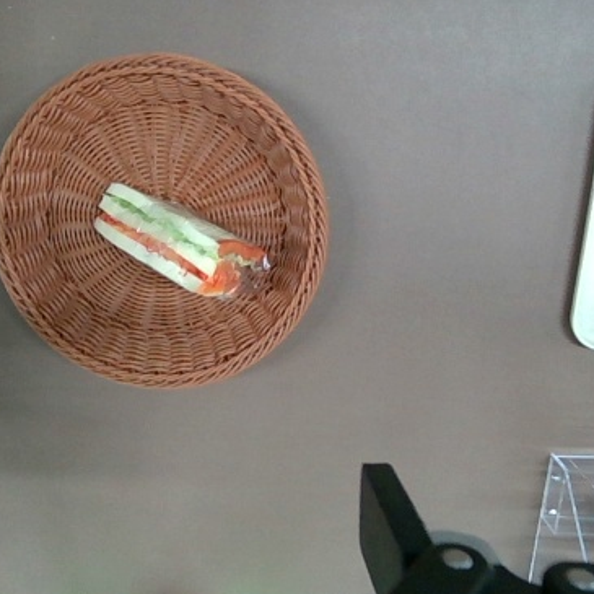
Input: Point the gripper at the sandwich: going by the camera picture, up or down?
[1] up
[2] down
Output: 1
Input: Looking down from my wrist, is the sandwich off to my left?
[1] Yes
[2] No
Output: 1
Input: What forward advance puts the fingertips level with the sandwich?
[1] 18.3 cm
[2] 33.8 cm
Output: 2
